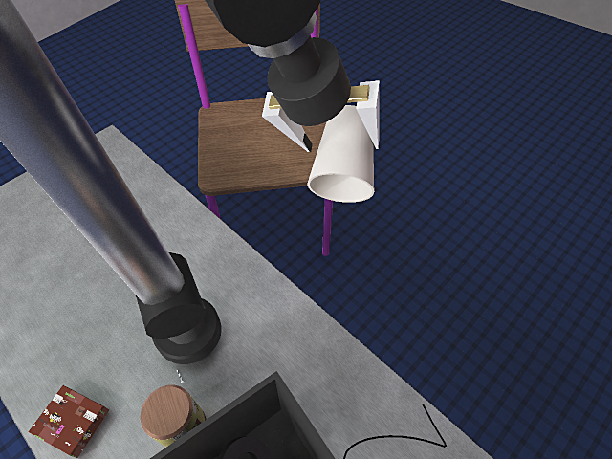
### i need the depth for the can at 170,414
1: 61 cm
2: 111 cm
1

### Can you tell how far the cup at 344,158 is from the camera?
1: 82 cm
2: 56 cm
2

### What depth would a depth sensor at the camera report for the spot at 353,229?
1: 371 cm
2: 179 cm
2

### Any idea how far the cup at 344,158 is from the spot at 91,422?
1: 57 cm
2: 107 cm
1

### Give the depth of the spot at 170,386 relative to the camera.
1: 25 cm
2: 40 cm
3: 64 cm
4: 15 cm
3

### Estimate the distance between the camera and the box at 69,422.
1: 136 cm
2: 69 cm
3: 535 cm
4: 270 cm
2

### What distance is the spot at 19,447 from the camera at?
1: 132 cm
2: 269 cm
1

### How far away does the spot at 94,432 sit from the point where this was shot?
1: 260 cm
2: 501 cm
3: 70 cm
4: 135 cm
3

